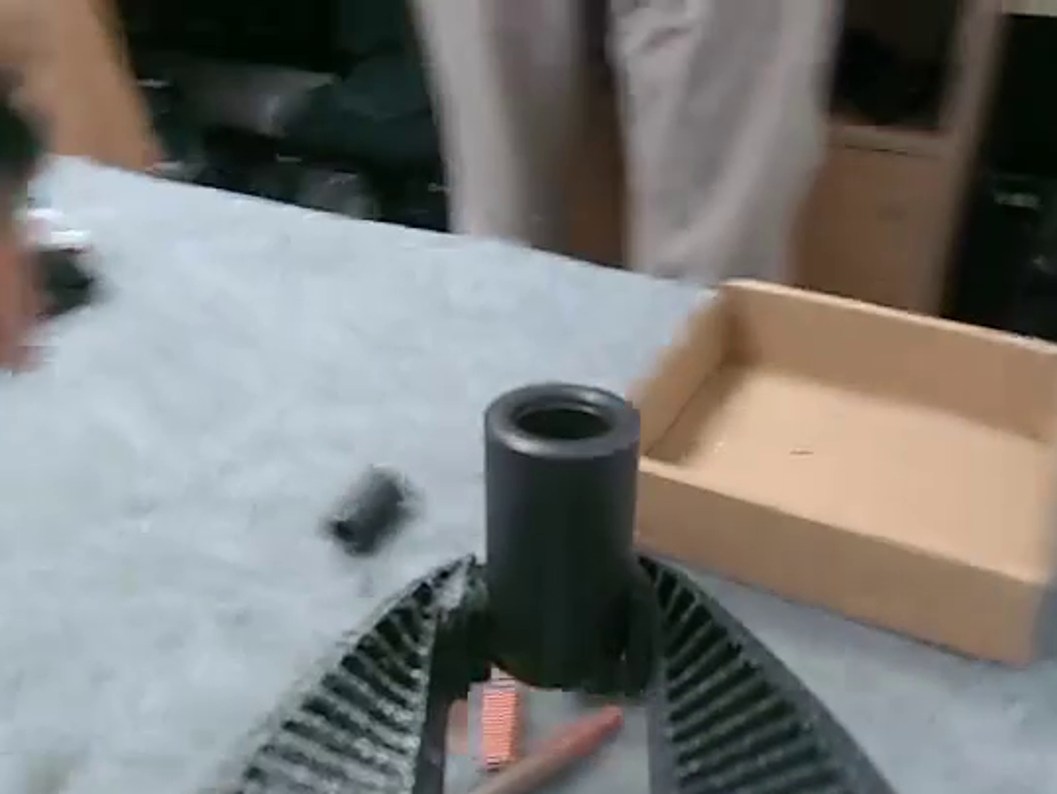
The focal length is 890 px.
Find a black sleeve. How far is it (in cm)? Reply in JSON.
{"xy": [562, 519], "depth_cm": 11.0}
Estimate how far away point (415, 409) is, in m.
0.40
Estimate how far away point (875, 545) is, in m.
0.28
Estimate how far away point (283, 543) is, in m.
0.33
